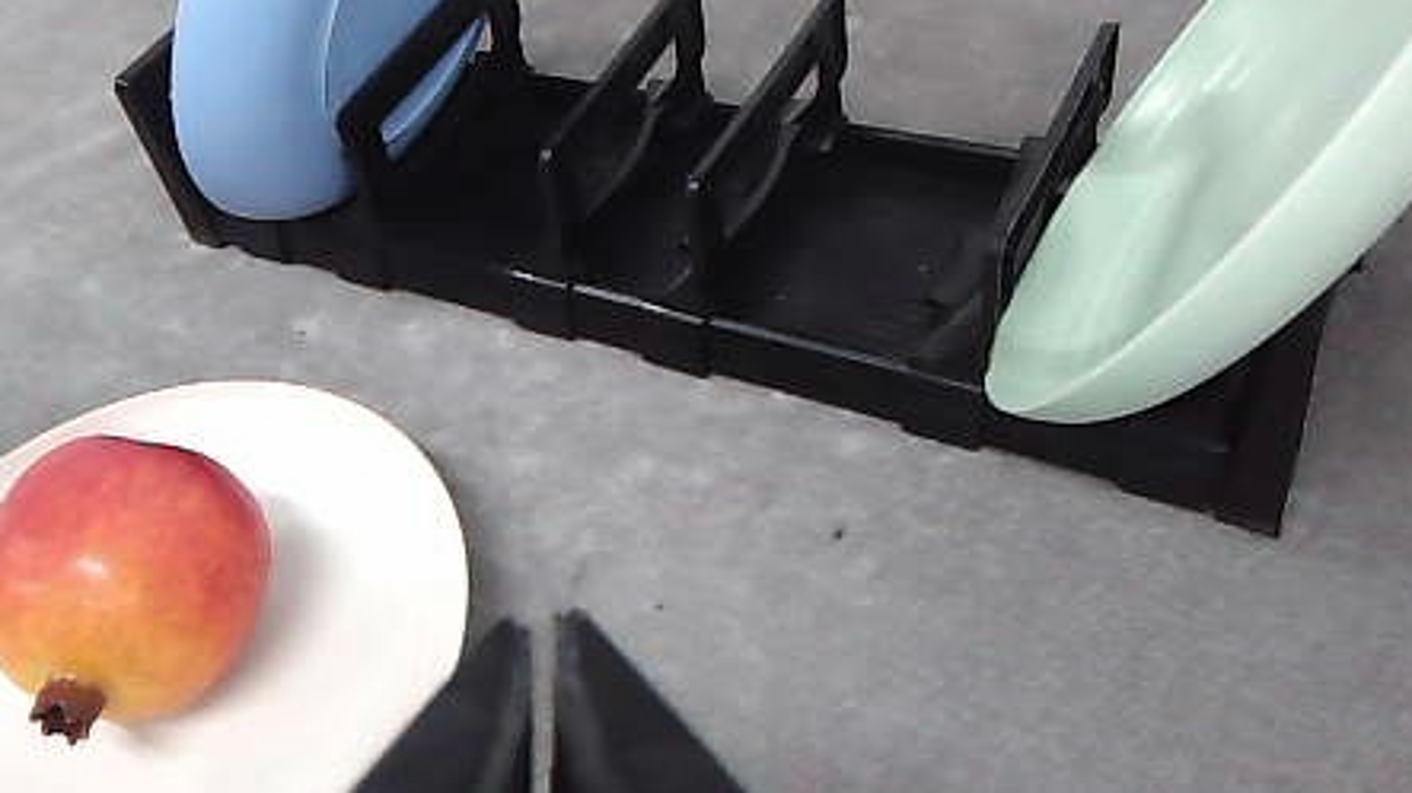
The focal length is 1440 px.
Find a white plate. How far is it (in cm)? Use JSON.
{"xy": [355, 581], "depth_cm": 43.8}
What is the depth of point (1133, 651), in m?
0.368
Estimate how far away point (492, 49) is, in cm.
56.6
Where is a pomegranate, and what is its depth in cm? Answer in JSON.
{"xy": [125, 574], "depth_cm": 38.2}
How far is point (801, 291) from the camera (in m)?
0.477
